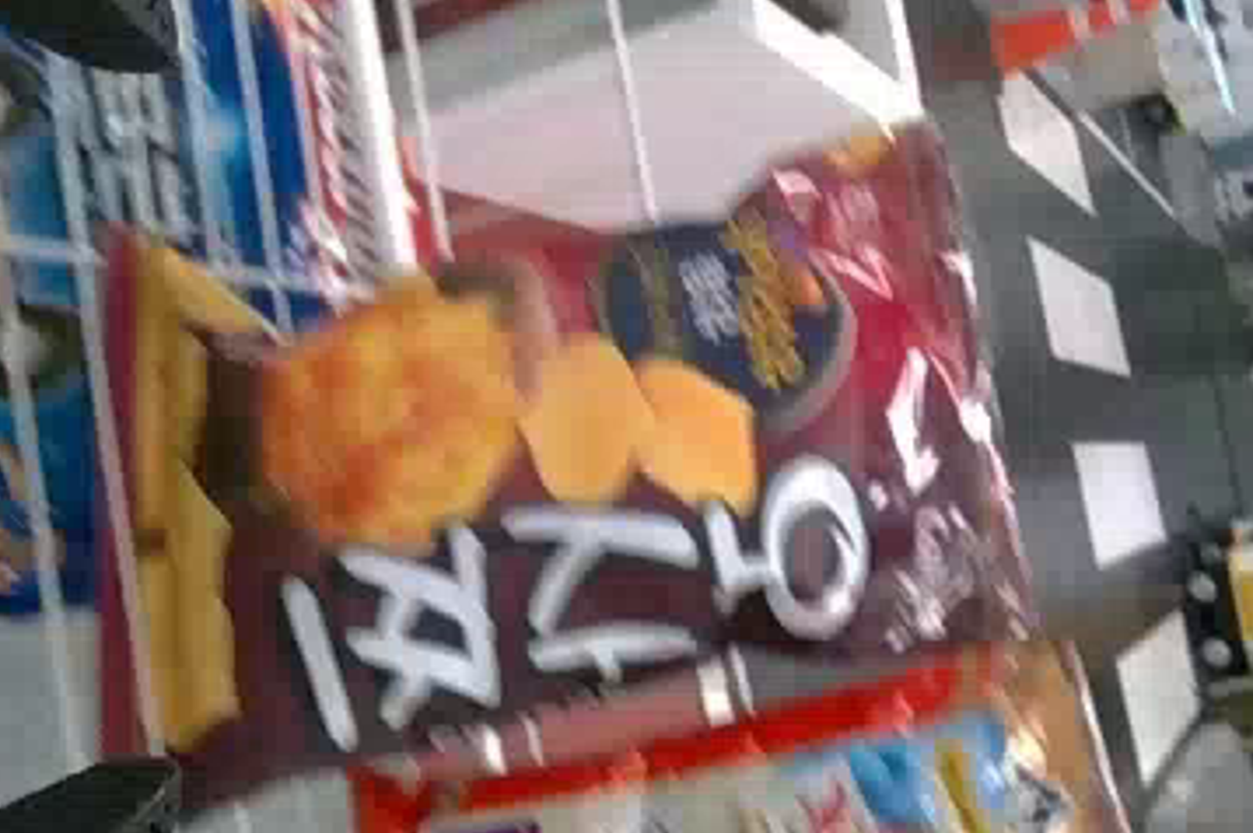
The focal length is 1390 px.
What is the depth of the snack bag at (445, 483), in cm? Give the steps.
Physical size ≈ 23.2 cm
Edge pixels: (135, 528), (991, 404)
Apparent size = √((991 − 135)² + (528 − 404)²) = 865 px
Distance from the camera = focal length × physical size / apparent size = 1390 × 23.2 / 865 = 37.3 cm
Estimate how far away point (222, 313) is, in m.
0.36
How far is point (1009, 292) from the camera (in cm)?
530.9
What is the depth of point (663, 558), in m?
0.35
